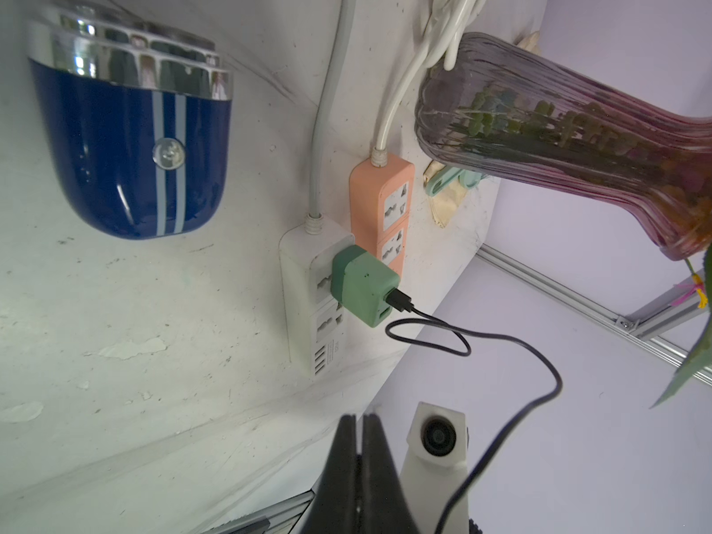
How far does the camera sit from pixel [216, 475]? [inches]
approx. 12.2 inches
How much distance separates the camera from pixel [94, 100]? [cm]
approx. 8.9 centimeters
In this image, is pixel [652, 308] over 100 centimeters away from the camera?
no
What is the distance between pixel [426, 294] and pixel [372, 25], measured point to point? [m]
approx. 0.491 meters
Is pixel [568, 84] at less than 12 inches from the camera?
yes
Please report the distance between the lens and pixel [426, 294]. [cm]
approx. 61.6 centimeters
